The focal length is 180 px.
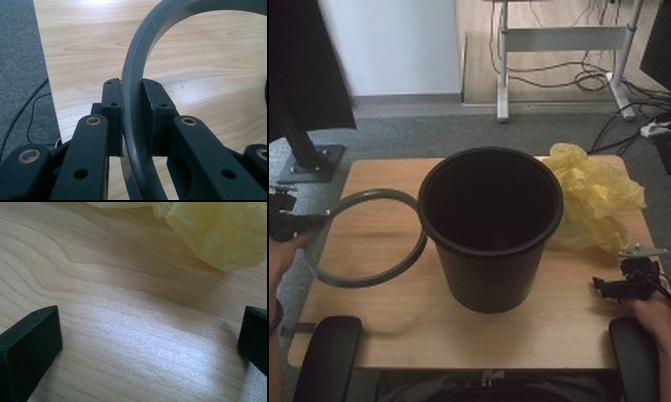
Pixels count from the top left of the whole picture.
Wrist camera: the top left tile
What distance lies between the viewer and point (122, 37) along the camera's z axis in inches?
10.99

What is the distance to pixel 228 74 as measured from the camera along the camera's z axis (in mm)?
312

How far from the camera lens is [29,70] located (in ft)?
2.766

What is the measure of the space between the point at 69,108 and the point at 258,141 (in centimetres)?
27.4

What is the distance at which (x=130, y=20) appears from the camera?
29.6cm

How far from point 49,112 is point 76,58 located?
64.6 centimetres

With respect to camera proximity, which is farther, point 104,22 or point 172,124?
point 104,22

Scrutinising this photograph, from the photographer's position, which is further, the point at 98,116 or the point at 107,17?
the point at 107,17

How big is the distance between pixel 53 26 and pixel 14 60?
0.754 meters

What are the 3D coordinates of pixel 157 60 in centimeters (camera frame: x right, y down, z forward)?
(3.6, -6.1, 28.1)

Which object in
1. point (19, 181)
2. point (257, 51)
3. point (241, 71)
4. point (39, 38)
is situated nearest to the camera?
point (19, 181)

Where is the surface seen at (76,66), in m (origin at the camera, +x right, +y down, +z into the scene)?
(-0.078, -0.046, 0.240)

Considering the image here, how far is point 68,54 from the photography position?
0.242 metres

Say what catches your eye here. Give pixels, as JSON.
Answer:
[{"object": "grey ring", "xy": [139, 68]}]

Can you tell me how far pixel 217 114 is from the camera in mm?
276

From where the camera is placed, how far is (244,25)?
373mm

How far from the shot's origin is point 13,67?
0.827 metres
